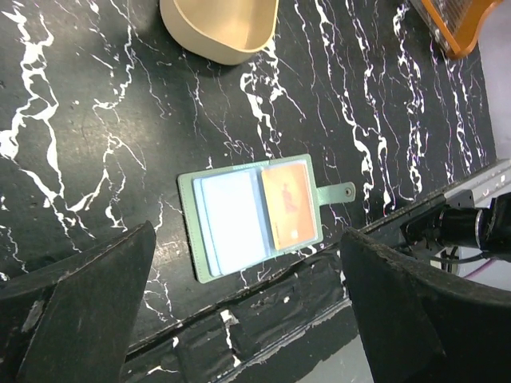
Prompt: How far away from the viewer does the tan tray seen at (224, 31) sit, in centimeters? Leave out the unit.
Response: 31.1

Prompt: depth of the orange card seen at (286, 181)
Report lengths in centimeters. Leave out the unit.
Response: 33.8

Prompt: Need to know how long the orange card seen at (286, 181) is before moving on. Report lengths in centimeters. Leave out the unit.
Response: 8.7

